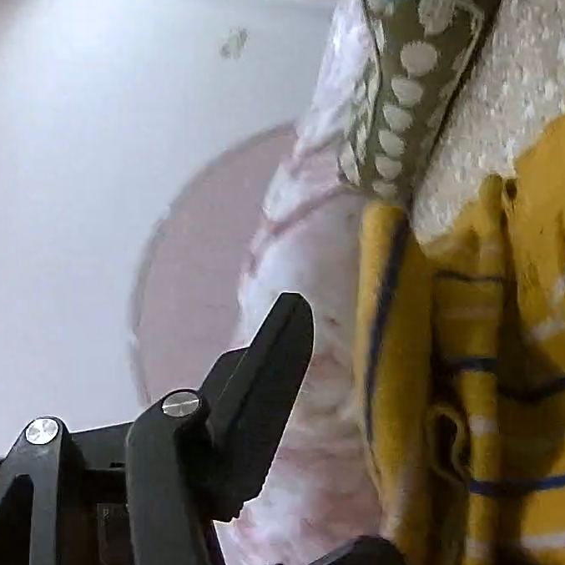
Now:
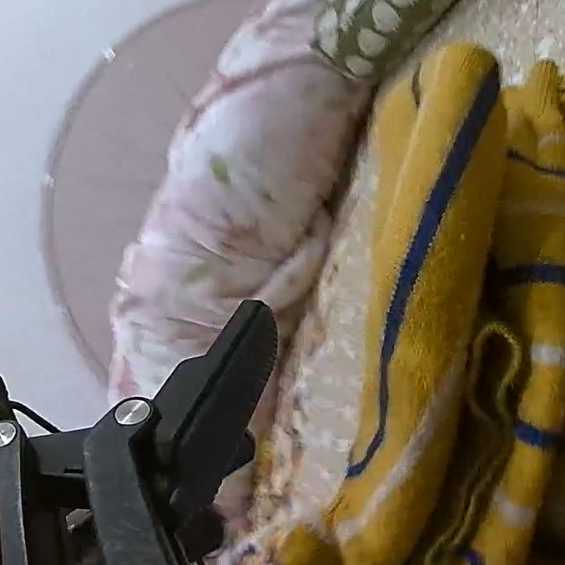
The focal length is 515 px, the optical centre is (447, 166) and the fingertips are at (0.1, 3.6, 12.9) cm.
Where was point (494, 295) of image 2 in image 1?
[443, 384]
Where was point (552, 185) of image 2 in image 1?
[481, 291]
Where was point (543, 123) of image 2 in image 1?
[485, 235]
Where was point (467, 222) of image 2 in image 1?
[402, 339]
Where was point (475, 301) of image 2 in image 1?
[424, 392]
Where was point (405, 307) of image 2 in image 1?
[372, 406]
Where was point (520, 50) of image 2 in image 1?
[495, 155]
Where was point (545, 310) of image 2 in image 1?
[474, 393]
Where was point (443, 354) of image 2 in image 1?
[404, 435]
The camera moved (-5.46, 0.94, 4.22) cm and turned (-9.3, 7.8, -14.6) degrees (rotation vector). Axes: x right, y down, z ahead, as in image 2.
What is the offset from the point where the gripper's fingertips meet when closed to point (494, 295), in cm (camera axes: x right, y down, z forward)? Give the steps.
Same point in image 1: (443, 384)
Lens distortion: large, but it has little effect on this depth
Without the rotation = (443, 384) rotated by (9.3, -7.8, 14.6) degrees = (332, 278)
Disparity in x = 332 − 494 = -162 px
Pixels from centre = 332 − 447 = -115 px
Depth = (focal length × move right − pixels from centre × move ahead) ÷ disparity = (515 × (-5.46) − (-115) × 4.22) ÷ (-162) = (-2811.9 − (-485.3)) ÷ (-162) = -2326.6 ÷ (-162) = 14.4 cm
Right of the camera = (x − centre x) × depth ÷ focal length = (494 − 447) × 14.4 ÷ 515 = 1.3 cm
Down from the camera = (y − centre y) × depth ÷ focal length = (295 − 166) × 14.4 ÷ 515 = 3.6 cm
From the fingertips = (right, down, depth) − fingertips = (1.3, 3.6, 14.4) − (0.1, 3.6, 12.9) = (1.2, 0.0, 1.5) cm
Between the fingers? maybe
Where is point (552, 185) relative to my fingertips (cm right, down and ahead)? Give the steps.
Same point in image 1: (481, 291)
Lens distortion: small
Without the rotation = (481, 291) rotated by (9.3, -7.8, 14.6) degrees = (390, 202)
Disparity in x = 390 − 552 = -162 px
Pixels from centre = 390 − 447 = -57 px
Depth = (focal length × move right − pixels from centre × move ahead) ÷ disparity = (515 × (-5.46) − (-57) × 4.22) ÷ (-162) = (-2811.9 − (-240.54)) ÷ (-162) = -2571.36 ÷ (-162) = 15.9 cm
Right of the camera = (x − centre x) × depth ÷ focal length = (552 − 447) × 15.9 ÷ 515 = 3.2 cm
Down from the camera = (y − centre y) × depth ÷ focal length = (185 − 166) × 15.9 ÷ 515 = 0.6 cm
From the fingertips = (right, down, depth) − fingertips = (3.2, 0.6, 15.9) − (0.1, 3.6, 12.9) = (3.1, -3.0, 3.0) cm
Between the fingers? no
